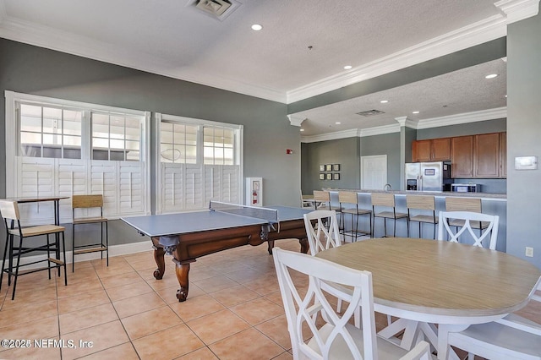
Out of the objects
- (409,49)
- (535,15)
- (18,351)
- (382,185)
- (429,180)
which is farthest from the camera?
(382,185)

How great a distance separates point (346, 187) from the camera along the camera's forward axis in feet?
28.9

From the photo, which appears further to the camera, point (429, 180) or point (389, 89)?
point (429, 180)

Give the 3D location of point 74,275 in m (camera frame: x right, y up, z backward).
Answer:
(-2.42, -1.18, -3.35)

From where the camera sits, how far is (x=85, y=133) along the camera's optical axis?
3.99 m

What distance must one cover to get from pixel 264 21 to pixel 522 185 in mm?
3475

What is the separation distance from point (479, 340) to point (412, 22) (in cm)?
345

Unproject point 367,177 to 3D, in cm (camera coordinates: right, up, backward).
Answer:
(300, 7, -842)

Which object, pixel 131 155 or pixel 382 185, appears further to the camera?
pixel 382 185

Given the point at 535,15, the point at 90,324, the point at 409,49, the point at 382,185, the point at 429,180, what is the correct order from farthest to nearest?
1. the point at 382,185
2. the point at 429,180
3. the point at 409,49
4. the point at 535,15
5. the point at 90,324

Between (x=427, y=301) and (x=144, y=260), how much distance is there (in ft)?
12.8

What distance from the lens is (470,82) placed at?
164 inches

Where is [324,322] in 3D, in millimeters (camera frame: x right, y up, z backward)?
(446, -1185, -2260)

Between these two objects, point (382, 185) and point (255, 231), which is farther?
point (382, 185)

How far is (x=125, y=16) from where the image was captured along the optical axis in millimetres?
3227

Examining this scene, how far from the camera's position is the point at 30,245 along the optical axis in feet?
12.0

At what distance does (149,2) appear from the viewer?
2.97 m

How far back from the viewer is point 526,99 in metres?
2.94

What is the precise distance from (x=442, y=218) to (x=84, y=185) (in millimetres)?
4487

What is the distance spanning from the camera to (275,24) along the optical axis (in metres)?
3.39

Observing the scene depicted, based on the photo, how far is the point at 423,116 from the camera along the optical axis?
6605 mm

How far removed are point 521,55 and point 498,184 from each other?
4306mm

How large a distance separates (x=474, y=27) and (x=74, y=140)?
18.3ft
